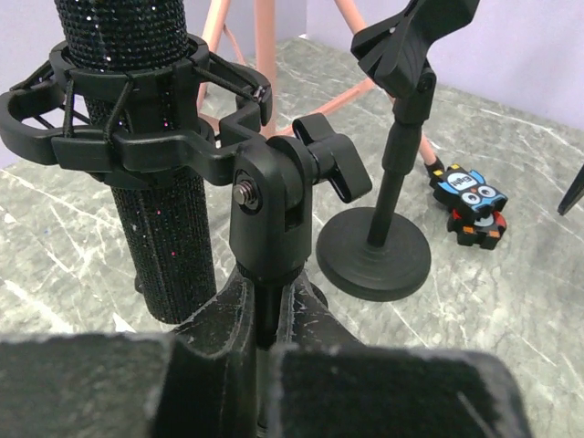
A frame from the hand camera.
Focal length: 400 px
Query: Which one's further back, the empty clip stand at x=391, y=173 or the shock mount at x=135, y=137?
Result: The empty clip stand
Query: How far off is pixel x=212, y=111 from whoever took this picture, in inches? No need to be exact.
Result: Roughly 23 inches
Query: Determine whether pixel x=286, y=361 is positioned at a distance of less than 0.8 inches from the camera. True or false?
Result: False
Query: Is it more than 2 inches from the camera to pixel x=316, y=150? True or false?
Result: True
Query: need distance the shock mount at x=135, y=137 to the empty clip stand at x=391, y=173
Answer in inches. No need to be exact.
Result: Roughly 9 inches
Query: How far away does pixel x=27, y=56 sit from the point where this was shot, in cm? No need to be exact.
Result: Roughly 44 centimetres
